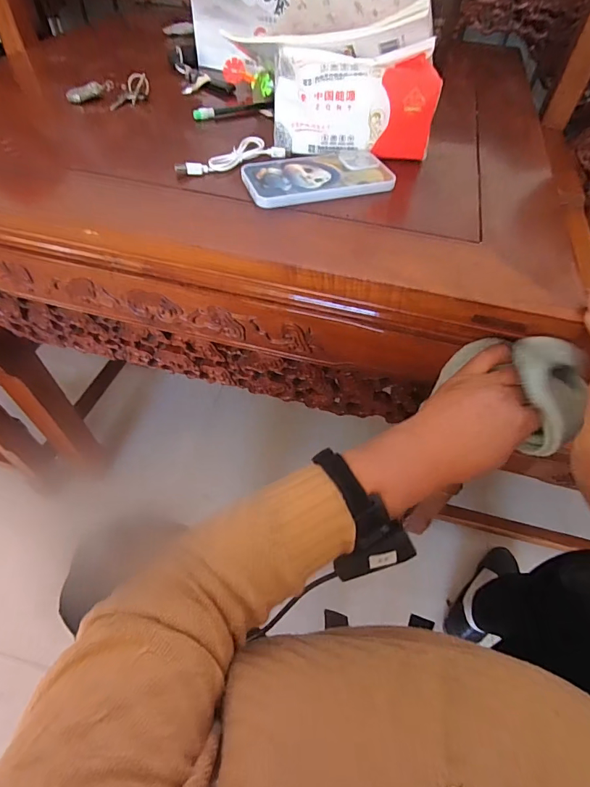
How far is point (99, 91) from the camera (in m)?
0.530
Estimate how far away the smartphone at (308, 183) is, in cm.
43.2
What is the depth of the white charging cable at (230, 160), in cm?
44.9
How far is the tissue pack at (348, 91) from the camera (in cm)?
45.5
